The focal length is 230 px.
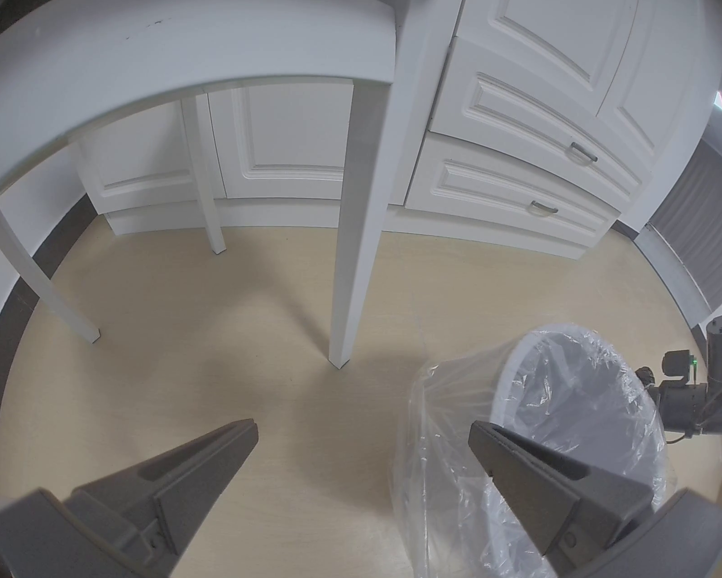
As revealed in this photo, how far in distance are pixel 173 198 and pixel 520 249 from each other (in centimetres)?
98.9

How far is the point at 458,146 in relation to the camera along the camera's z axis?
1.398 feet

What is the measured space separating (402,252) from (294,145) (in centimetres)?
33.2

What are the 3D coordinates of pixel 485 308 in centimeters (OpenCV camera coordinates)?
(27.9, 4.0, 48.6)

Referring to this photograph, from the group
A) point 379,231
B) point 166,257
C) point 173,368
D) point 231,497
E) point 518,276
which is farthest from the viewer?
point 518,276

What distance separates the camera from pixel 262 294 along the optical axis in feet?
1.39

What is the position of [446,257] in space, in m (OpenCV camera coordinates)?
(0.218, -0.084, 0.581)

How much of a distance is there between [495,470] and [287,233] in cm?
57.3

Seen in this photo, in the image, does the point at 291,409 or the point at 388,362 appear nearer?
the point at 291,409

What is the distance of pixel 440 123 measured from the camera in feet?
1.25

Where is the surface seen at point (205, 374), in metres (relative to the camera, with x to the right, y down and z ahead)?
(-0.244, 0.129, 0.309)

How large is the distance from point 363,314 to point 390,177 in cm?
31.1

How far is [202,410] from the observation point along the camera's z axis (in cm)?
27.3

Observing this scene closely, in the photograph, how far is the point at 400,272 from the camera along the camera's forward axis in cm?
51.6

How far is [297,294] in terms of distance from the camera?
1.430ft

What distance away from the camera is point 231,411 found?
0.28 m

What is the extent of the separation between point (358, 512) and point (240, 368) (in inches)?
10.58

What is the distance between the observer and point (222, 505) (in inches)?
7.80

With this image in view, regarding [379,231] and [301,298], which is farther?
[301,298]

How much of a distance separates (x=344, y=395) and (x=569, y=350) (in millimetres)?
290

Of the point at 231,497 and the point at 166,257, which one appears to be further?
the point at 166,257

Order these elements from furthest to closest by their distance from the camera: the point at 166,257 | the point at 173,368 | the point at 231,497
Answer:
the point at 166,257 > the point at 173,368 > the point at 231,497

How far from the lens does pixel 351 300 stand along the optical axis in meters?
0.22
